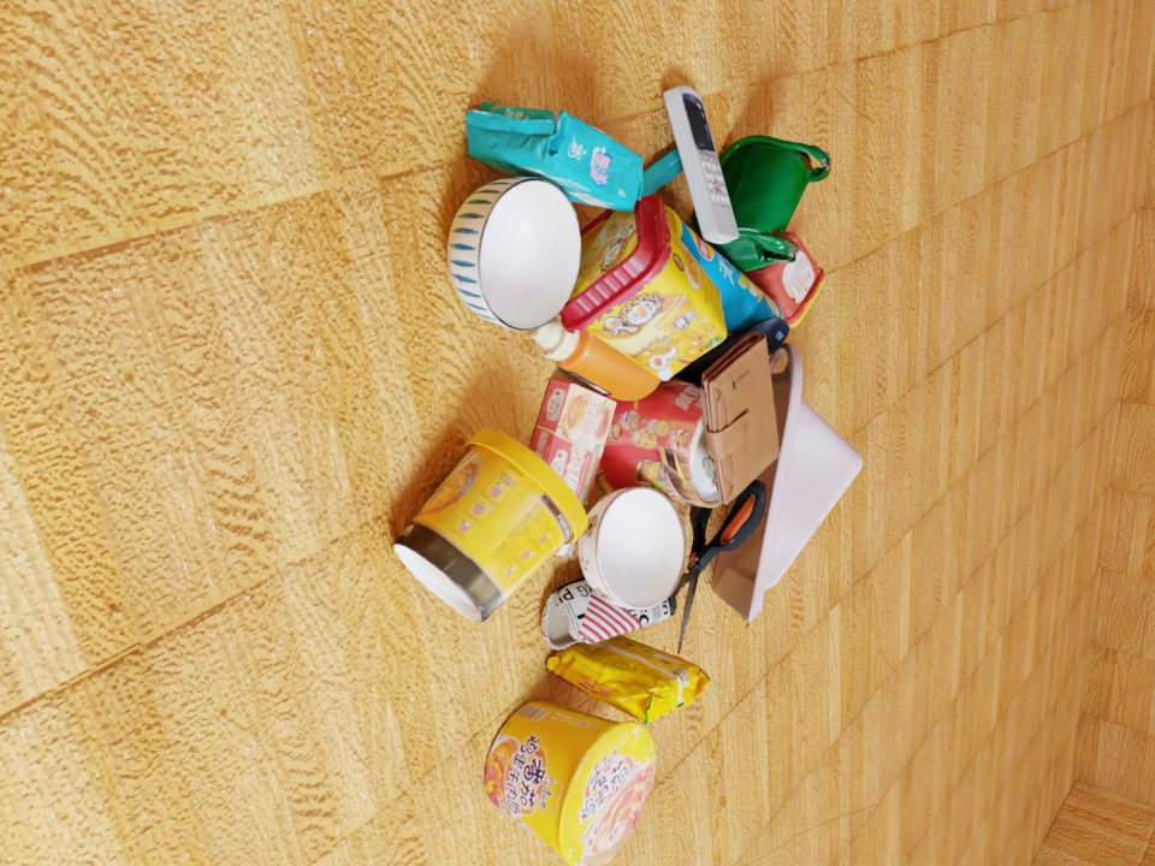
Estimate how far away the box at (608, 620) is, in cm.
108.6
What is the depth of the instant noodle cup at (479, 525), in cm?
87.5
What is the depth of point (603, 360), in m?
0.948
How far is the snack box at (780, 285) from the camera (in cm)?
120.6
